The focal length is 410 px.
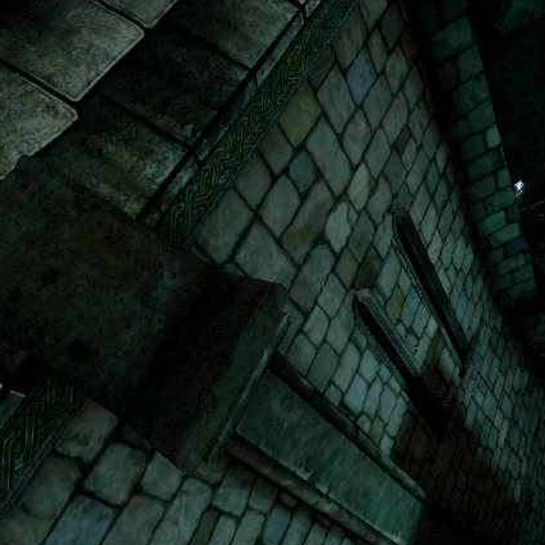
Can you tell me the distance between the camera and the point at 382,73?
11.8 feet

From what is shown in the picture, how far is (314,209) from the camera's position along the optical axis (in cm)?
315

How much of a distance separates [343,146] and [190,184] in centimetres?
174

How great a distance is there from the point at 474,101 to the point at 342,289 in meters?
2.70

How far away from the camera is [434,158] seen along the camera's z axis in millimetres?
4603

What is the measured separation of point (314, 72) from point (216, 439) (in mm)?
2541

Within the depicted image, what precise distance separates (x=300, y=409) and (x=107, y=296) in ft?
4.23

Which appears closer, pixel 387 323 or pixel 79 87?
pixel 79 87

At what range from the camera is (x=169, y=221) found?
1.95 metres

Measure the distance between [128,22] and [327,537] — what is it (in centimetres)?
437

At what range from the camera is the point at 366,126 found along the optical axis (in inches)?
139

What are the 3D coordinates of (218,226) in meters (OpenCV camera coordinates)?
(-0.33, -0.29, 2.46)

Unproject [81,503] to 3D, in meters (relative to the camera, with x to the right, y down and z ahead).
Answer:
(-0.97, 1.15, 2.07)

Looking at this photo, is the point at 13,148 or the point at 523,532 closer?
the point at 13,148

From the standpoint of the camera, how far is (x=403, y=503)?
12.0 ft

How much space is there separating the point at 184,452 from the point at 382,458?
2.23 meters

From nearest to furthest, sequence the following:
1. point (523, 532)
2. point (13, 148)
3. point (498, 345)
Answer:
point (13, 148)
point (498, 345)
point (523, 532)

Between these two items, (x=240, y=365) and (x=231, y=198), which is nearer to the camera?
(x=240, y=365)

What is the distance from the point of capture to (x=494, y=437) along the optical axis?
23.9 feet

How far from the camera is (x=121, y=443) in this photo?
2191mm

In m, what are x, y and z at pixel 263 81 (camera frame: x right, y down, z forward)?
(-0.05, -1.12, 2.29)

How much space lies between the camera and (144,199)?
1817 mm

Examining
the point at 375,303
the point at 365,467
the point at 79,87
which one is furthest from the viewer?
the point at 375,303
